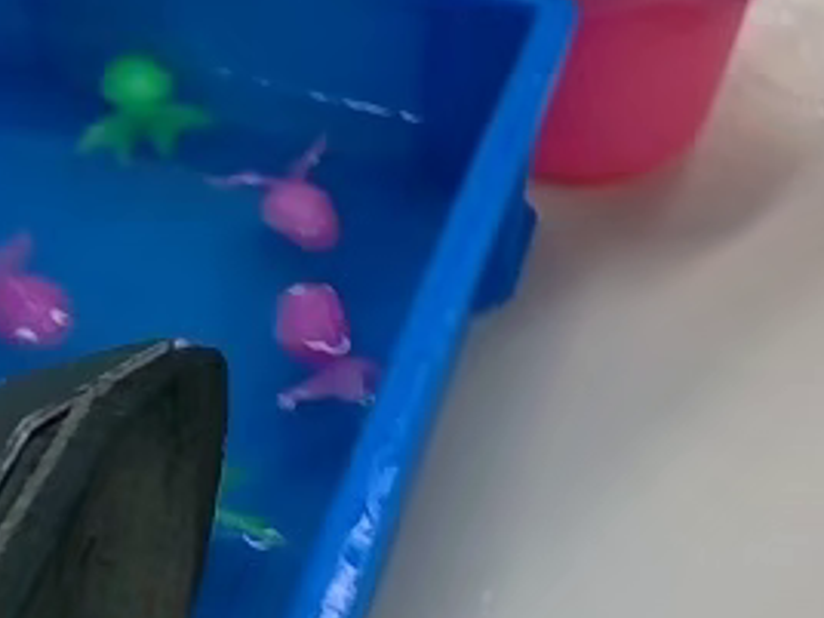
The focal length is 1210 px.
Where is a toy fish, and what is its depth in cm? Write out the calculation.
Pixel: (312, 327)
Endpoints: (312, 284), (312, 364)
Apparent size = 364 − 284 = 80 px
Actual size ≈ 2.1 cm
Distance from the camera = focal length × actual size ÷ apparent size = 1210 × 2.1 ÷ 80 = 31.8 cm
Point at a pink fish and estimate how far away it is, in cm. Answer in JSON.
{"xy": [26, 312], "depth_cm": 28.9}
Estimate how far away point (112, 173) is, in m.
0.335
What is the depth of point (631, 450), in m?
0.319
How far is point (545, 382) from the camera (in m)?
0.328
